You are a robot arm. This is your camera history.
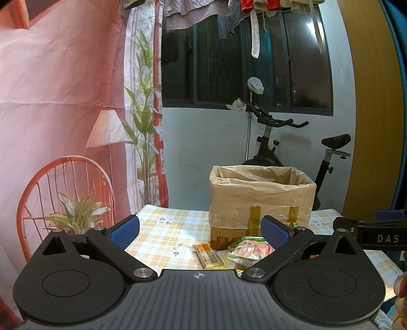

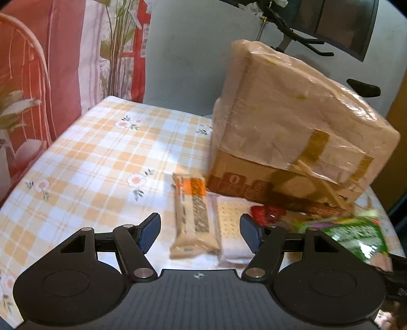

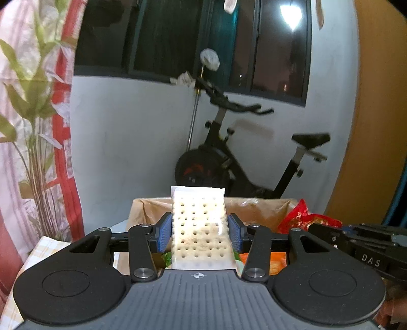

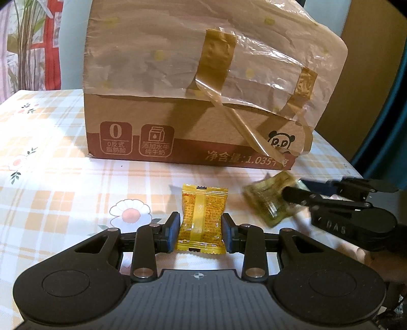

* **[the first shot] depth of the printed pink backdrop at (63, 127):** 38cm.
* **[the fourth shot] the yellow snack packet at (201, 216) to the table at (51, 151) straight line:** 20cm.
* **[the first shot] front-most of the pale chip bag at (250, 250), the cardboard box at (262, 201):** The pale chip bag.
